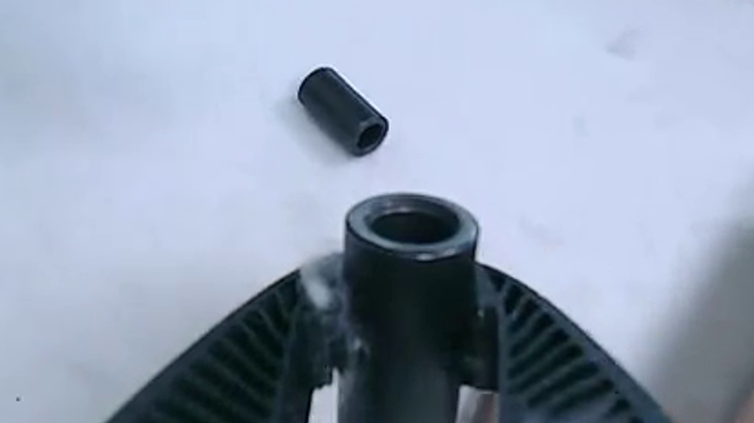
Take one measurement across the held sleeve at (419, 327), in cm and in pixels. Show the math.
Physical size: about 1.9 cm
Opposite edges: (349, 326), (473, 329)
Size in the image = sqrt((473 - 349)^2 + (329 - 326)^2) = 124 px
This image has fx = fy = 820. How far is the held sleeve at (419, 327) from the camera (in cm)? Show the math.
Depth = focal length * physical size / size in the image = 820 * 1.9 / 124 = 12.6 cm
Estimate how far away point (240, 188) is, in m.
0.27
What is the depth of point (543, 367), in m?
0.10
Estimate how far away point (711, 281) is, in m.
0.26
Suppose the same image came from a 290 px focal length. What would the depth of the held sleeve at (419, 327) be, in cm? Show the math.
Depth = focal length * physical size / size in the image = 290 * 1.9 / 124 = 4.4 cm
